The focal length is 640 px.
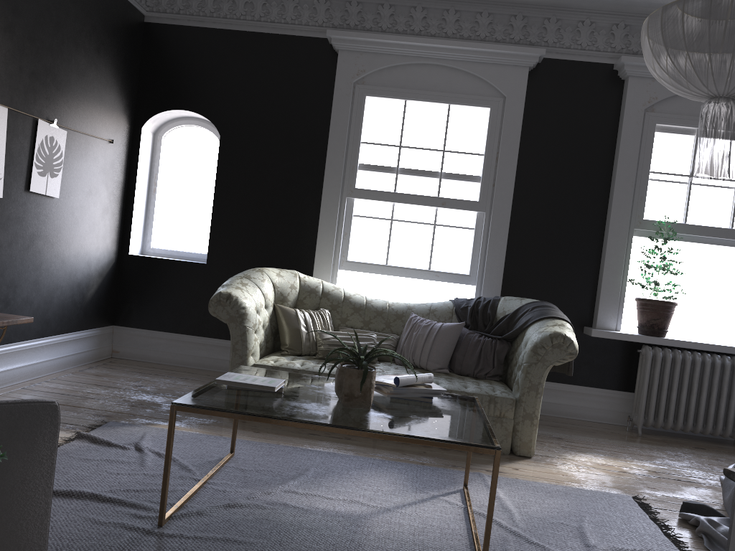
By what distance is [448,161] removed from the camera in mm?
6207

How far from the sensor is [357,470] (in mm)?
3905

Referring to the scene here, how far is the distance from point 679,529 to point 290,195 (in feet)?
14.6

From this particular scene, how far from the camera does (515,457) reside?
4637mm

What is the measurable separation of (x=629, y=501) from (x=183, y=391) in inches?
141

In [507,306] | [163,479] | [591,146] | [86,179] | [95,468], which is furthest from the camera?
[591,146]

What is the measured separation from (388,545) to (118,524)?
1204 millimetres

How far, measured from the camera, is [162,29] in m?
6.49

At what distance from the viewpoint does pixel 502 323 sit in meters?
5.32

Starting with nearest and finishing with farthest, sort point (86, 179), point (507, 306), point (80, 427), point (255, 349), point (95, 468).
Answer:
point (95, 468) → point (80, 427) → point (255, 349) → point (507, 306) → point (86, 179)

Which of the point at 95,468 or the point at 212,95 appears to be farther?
the point at 212,95

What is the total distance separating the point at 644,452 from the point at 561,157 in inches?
111

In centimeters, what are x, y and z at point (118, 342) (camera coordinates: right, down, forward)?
(-259, 56, 660)

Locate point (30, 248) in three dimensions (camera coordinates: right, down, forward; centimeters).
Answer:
(-269, -32, 508)

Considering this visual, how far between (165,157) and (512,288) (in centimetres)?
392

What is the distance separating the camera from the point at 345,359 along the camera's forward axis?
3073 millimetres

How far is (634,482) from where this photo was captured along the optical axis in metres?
4.36

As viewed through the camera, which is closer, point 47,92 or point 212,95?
point 47,92

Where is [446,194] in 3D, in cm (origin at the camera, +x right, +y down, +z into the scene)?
(77, -91, 622)

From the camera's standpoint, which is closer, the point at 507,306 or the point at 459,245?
the point at 507,306

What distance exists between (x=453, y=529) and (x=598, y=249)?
3.86 metres

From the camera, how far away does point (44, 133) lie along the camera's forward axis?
5056mm

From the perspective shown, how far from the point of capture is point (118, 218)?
6459 mm
